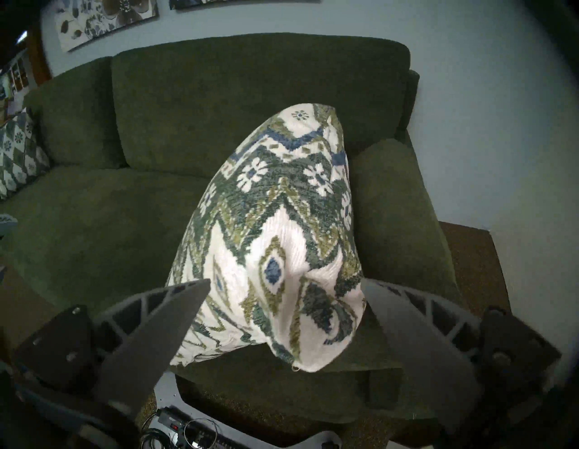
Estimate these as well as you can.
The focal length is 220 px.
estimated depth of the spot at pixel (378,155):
47 cm.
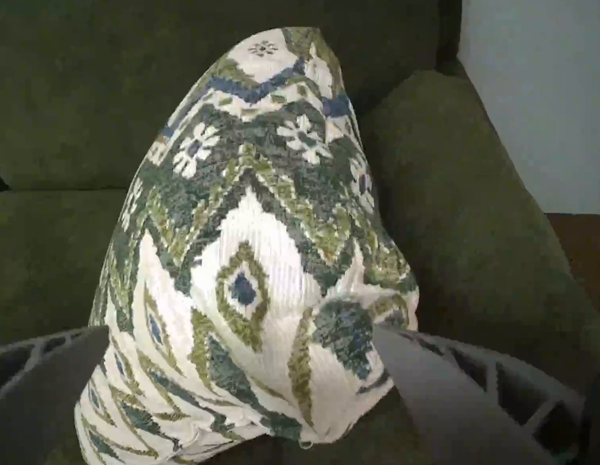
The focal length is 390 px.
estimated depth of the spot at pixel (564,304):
26 cm.
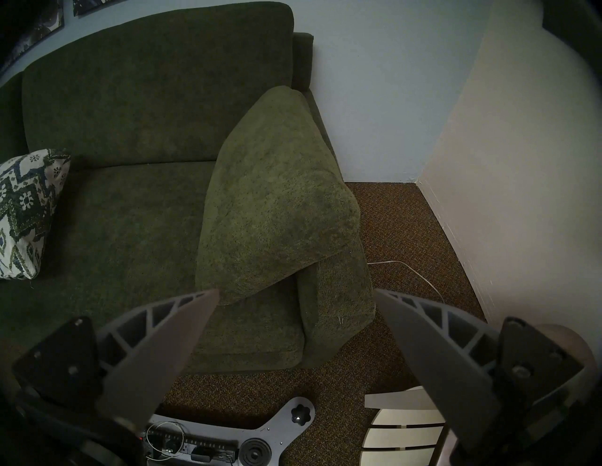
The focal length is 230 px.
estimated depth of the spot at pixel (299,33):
77 cm.
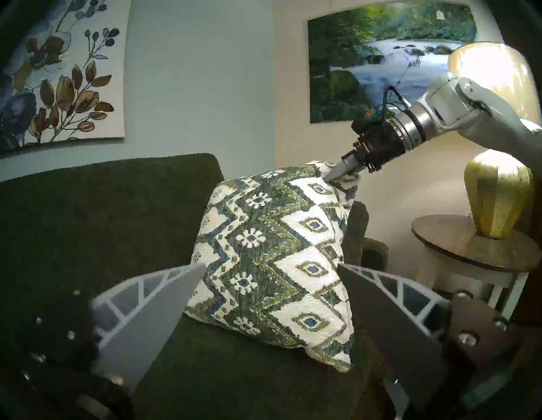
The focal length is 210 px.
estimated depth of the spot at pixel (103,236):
50 cm.
